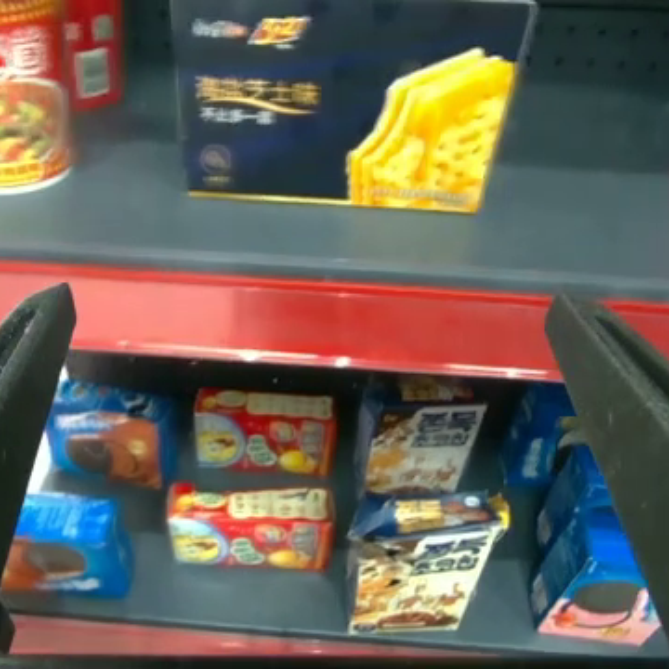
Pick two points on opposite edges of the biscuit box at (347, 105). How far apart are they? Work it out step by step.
True size ≈ 15.2 cm
Endpoints: (179, 105), (506, 105)
Apparent size = 506 - 179 = 327 px
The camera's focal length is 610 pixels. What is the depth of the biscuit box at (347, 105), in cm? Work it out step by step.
Depth = focal length · true size / apparent size = 610 · 15.2 / 327 = 28.4 cm
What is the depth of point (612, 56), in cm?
43.9
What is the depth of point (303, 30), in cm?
26.4
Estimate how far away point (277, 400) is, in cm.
61.3
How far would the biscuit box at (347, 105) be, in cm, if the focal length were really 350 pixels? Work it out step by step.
Depth = focal length · true size / apparent size = 350 · 15.2 / 327 = 16.3 cm
